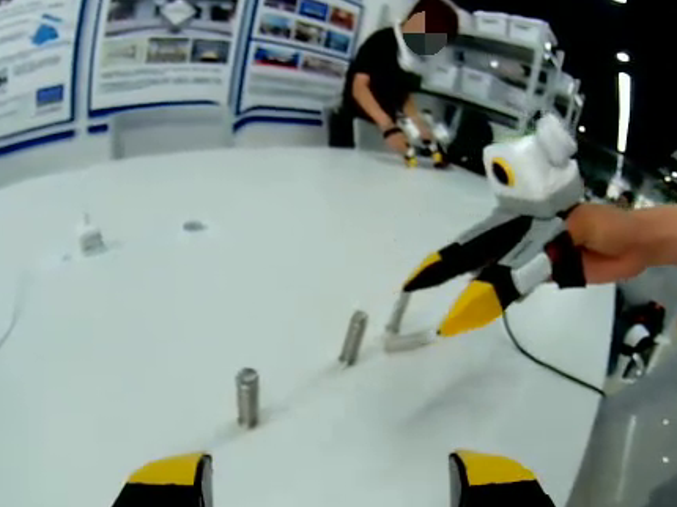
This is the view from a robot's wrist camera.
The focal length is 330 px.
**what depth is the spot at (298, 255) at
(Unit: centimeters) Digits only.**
47.1

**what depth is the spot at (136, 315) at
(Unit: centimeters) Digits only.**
29.6

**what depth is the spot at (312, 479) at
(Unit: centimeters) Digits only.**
19.2

